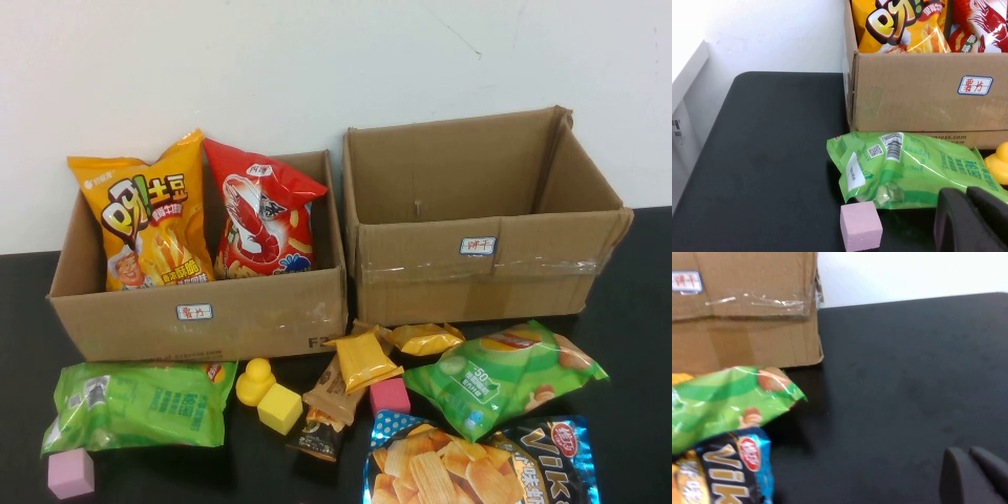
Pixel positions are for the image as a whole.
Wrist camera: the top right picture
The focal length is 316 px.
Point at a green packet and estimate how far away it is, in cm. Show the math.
Position in the image: (909, 170)
Edge pixels: (838, 170), (987, 170)
Size in pixels = 987 − 838 = 149 px
Physical size ≈ 17.0 cm
Distance = focal length × physical size ÷ size in pixels = 316 × 17.0 ÷ 149 = 36.1 cm
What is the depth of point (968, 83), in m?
0.379
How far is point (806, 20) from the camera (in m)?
0.572
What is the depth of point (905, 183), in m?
0.356
